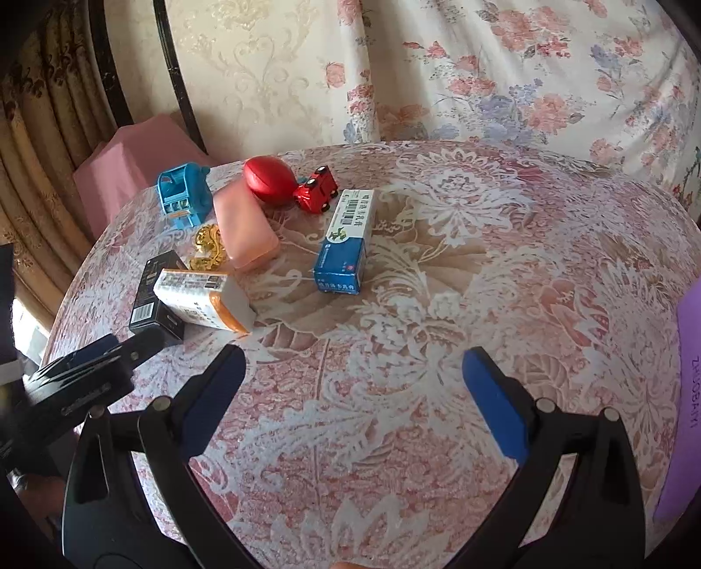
> what depth is pixel column 222, row 218 at
9.9 in
> how far away is pixel column 156, row 91 from the camera in this shot
20.5 in
> From where this photo was taken, how far away is pixel column 570, row 336?
6.0 in
> If I'm looking through this camera, how far away is pixel column 406, row 125?
21.8 in
> Camera-to-pixel column 292, row 241 range?
10.2 in
> how much deeper in the frame is pixel column 537, row 274 than pixel column 256, row 493
3.0 in
